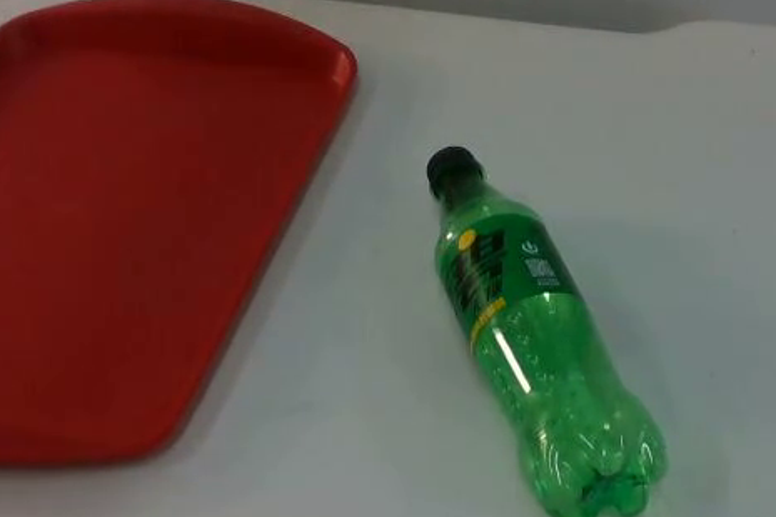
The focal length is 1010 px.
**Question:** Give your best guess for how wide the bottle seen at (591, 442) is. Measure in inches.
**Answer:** ~2.2 in

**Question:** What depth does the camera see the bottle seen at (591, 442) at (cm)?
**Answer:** ~43.7 cm

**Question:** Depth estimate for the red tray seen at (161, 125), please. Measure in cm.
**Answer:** ~65.0 cm

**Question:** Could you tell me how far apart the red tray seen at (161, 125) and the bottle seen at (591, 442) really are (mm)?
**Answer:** ~385 mm

